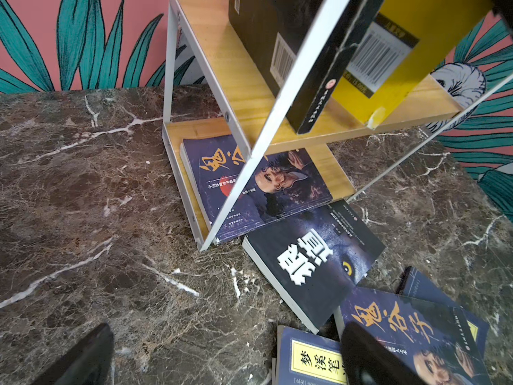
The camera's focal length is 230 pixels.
Lining up the fingers on the black-backed book @ x=270, y=23 means moving them 0.035 metres right and 0.119 metres up.
Along the tool axis, the dark-covered book @ x=314, y=253 sits beyond the tool tip by 0.225 metres.
To point straight at the yellow book @ x=416, y=31, the robot's hand shifts in its camera picture up.
